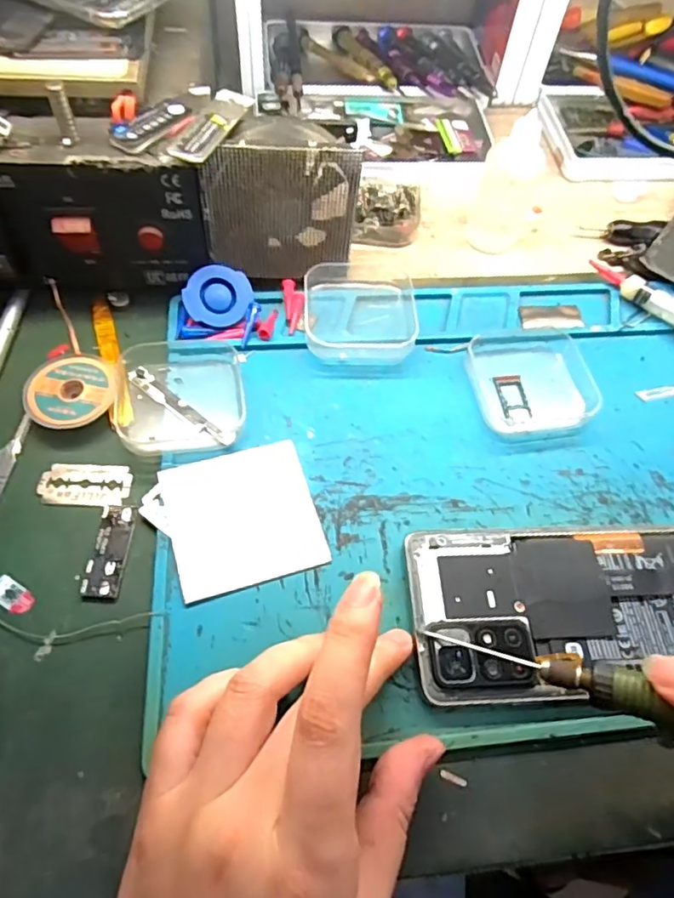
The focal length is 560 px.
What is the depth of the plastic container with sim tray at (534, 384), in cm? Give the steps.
Endpoints: (470, 384), (596, 384)
True span: about 6.9 cm
Apparent span = 596 - 470 = 126 px
Depth = focal length * true span / apparent span = 560 * 6.9 / 126 = 30.7 cm
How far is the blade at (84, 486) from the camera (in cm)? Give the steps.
Endpoints: (37, 484), (131, 487)
True span: about 4.5 cm
Apparent span = sqrt((131 - 37)^2 + (487 - 484)^2) = 94 px
Depth = focal length * true span / apparent span = 560 * 4.5 / 94 = 26.8 cm
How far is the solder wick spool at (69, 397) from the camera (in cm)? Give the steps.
Endpoints: (23, 391), (117, 391)
True span: about 4.8 cm
Apparent span = 117 - 23 = 94 px
Depth = focal length * true span / apparent span = 560 * 4.8 / 94 = 28.6 cm
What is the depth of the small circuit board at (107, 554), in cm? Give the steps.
Endpoints: (118, 506), (96, 601)
True span: about 4.4 cm
Apparent span = sqrt((118 - 96)^2 + (601 - 506)^2) = 98 px
Depth = focal length * true span / apparent span = 560 * 4.4 / 98 = 25.1 cm
